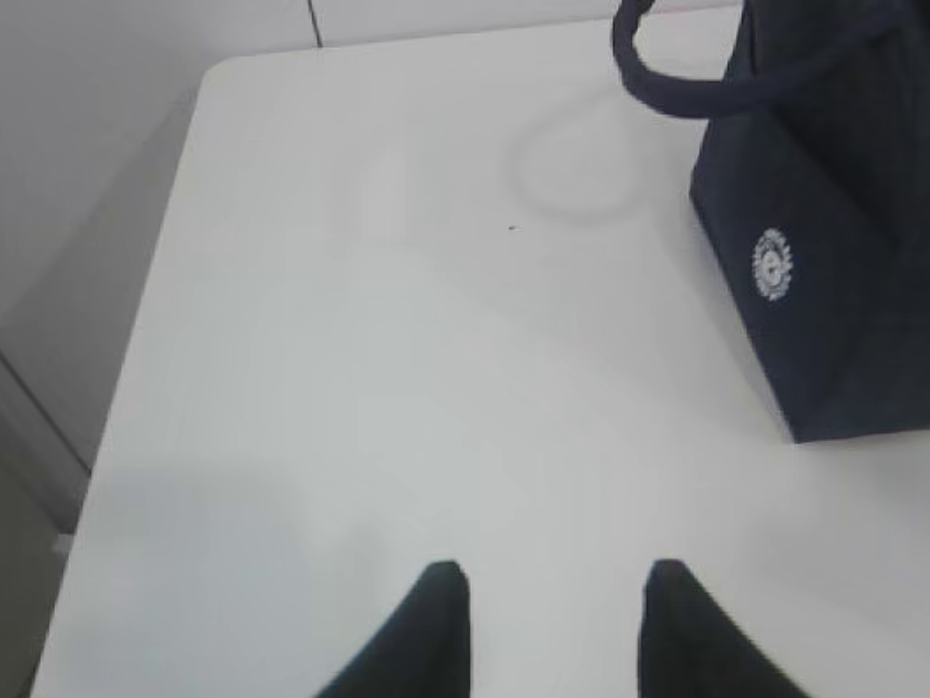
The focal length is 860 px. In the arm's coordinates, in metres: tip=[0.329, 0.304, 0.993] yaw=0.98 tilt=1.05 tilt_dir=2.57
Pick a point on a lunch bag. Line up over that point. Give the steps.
Lunch bag: pixel (907, 231)
Where the gripper would land: below the image
Error right in the image ≈ 0.104 m
Error up in the image ≈ 0.155 m
Image right, in the arm's axes = (cos(yaw), sin(yaw)) = (cos(0.98), sin(0.98)) = (0.557, 0.830)
Image up, in the arm's axes = (-sin(yaw), cos(yaw)) = (-0.830, 0.557)
Move = error right × image right + error up × image up = 0.104 × (0.557, 0.830) + 0.155 × (-0.830, 0.557) = (-0.071, 0.173) m
New position = tip + move = (0.329, 0.304) + (-0.071, 0.173) = (0.258, 0.477) m
Distance to move = √((-0.071)² + 0.173²) = 0.187 m
Lined up before moving (within 0.02 m)? 0.187 ≥ 0.02, so no
